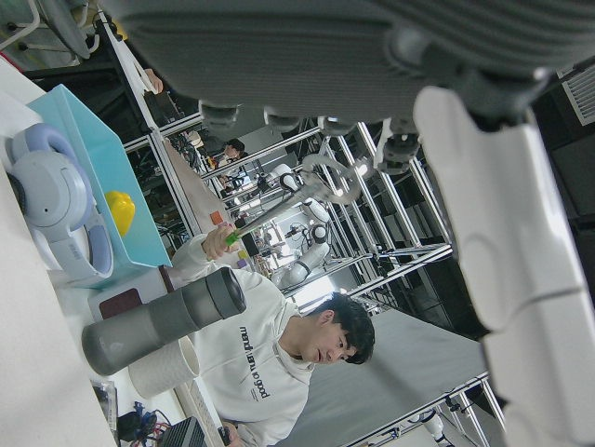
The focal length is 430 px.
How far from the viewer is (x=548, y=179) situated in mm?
73

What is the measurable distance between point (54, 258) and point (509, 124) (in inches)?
20.08

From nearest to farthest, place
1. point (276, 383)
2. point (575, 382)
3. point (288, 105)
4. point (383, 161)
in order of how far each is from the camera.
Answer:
point (575, 382), point (288, 105), point (383, 161), point (276, 383)

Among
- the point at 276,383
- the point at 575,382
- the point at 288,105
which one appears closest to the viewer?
the point at 575,382

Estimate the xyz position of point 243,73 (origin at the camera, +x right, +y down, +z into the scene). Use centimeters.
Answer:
(-1.2, -3.1, 8.9)

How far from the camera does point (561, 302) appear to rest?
72 mm

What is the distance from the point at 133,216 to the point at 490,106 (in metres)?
0.874

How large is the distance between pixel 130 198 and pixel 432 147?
0.788 m

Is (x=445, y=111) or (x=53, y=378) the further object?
(x=53, y=378)

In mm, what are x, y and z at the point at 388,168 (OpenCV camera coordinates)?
(40, -24, 191)

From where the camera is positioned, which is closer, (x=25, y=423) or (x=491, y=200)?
(x=491, y=200)

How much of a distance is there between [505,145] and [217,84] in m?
0.060

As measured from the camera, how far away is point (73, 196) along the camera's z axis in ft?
1.522

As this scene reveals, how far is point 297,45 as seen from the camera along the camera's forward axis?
0.079m

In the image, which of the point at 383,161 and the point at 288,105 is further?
the point at 383,161

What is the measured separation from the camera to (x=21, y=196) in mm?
457

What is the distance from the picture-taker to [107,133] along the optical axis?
2.861 feet

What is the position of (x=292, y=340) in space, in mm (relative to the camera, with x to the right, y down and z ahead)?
(-21, 374, 1355)

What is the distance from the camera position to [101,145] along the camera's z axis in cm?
90.1

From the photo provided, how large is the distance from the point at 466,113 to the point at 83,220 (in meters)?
0.497

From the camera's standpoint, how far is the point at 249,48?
0.082 metres

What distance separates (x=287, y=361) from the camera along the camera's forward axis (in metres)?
1.350

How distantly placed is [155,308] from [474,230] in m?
0.610
